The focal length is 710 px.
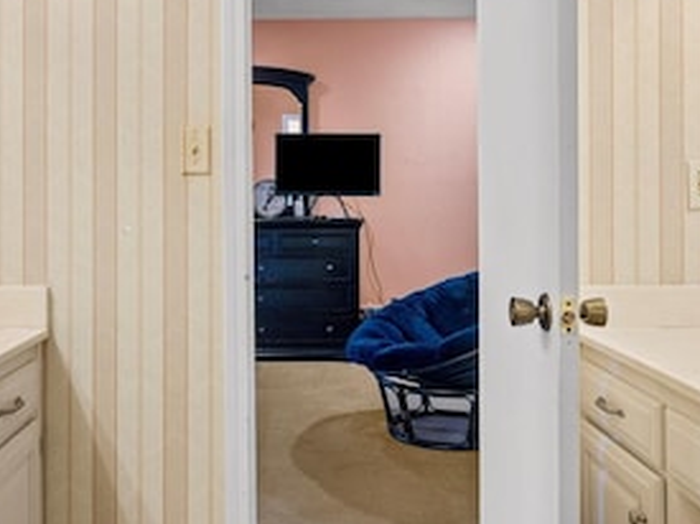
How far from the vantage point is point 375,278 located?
576 centimetres

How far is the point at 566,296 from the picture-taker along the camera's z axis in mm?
1171

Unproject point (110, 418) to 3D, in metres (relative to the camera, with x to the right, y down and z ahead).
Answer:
(-0.61, 0.39, 1.81)

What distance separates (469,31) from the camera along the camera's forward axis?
219 inches

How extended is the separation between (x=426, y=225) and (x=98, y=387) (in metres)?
4.18

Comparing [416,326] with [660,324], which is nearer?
[660,324]

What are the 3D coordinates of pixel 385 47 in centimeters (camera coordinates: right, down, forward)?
(28, -174, 556)

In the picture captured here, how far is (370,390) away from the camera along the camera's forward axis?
4.05 meters

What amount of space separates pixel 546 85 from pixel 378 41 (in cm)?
461

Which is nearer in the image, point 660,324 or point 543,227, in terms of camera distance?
point 543,227

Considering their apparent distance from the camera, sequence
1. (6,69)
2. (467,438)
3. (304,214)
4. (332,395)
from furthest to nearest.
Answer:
(304,214)
(332,395)
(467,438)
(6,69)

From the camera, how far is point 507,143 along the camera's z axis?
57.6 inches

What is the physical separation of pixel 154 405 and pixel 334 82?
164 inches

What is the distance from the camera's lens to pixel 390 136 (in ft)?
18.5

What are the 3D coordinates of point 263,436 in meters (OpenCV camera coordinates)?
(-0.41, 0.78, 3.34)

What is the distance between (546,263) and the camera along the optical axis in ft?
4.03

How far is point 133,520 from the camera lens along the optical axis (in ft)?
6.04

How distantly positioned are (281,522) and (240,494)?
0.76m

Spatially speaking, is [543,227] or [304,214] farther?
[304,214]

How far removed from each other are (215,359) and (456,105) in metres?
4.31

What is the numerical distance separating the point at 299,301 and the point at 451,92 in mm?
2136

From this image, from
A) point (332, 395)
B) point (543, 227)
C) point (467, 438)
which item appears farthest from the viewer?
point (332, 395)

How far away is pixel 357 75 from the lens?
5.57 m
